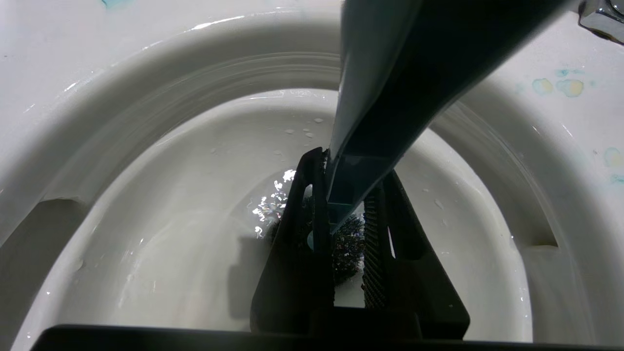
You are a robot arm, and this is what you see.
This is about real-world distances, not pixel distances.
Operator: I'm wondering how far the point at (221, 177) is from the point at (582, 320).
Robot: 23.6 centimeters
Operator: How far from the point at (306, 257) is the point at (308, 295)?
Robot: 1.1 centimeters
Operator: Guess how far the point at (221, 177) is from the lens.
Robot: 24.2 centimeters
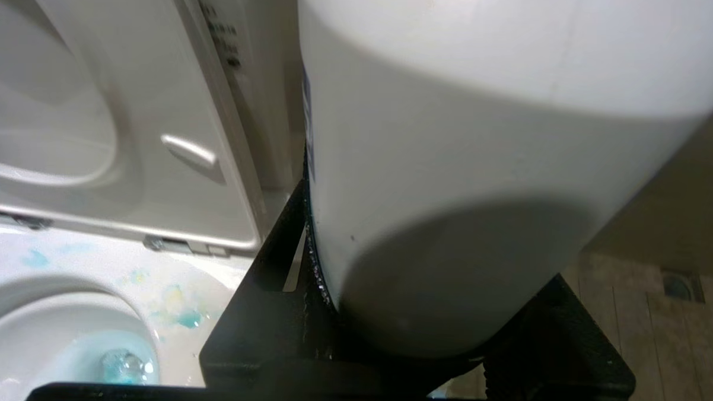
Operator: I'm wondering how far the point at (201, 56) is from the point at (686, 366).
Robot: 110.3 centimeters
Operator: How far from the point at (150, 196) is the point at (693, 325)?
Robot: 114.3 centimeters
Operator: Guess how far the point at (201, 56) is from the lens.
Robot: 24.0 centimeters
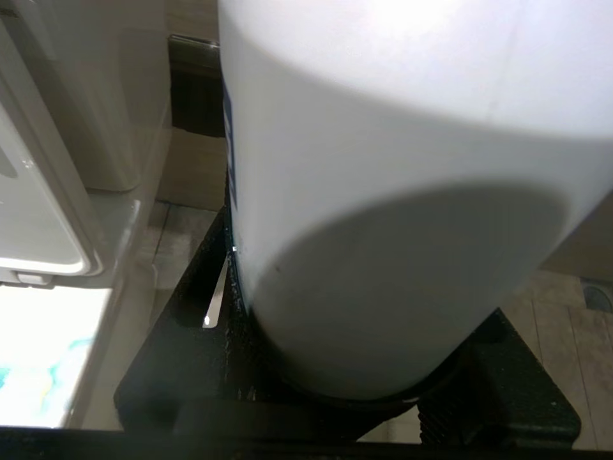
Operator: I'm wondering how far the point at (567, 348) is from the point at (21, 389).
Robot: 94.1 centimeters
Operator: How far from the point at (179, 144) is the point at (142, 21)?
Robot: 38.4 centimeters
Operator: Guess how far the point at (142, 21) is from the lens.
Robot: 32.9 centimeters
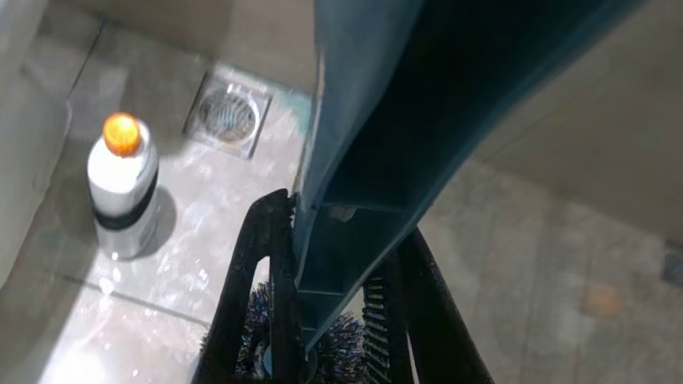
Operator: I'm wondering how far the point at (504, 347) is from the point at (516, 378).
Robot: 4.3 centimeters
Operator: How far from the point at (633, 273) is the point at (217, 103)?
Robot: 68.3 centimeters
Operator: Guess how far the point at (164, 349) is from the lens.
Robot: 66.7 centimeters
